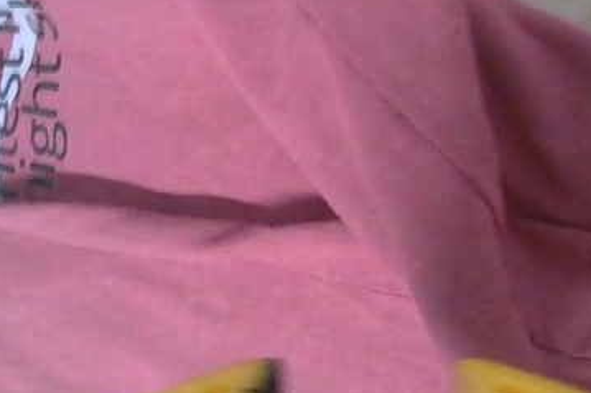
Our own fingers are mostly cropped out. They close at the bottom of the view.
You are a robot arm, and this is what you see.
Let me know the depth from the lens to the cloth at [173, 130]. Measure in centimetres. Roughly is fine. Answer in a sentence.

The z-distance from the camera to the cloth at [173, 130] is 20cm.

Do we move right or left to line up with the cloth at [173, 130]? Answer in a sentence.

The side of the gripper that the cloth at [173, 130] is on is the left.

